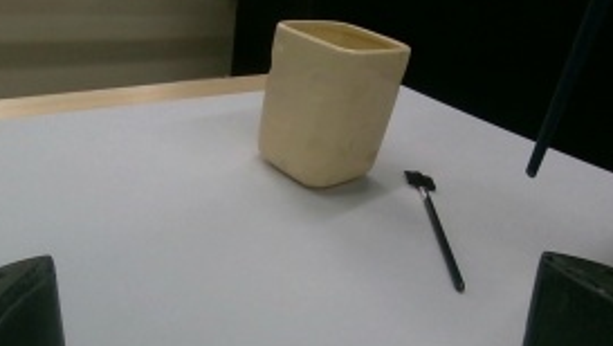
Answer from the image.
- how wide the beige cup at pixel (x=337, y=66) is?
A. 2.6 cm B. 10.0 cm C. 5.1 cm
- B
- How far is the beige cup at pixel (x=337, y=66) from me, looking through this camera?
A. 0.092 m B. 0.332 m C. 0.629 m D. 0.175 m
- B
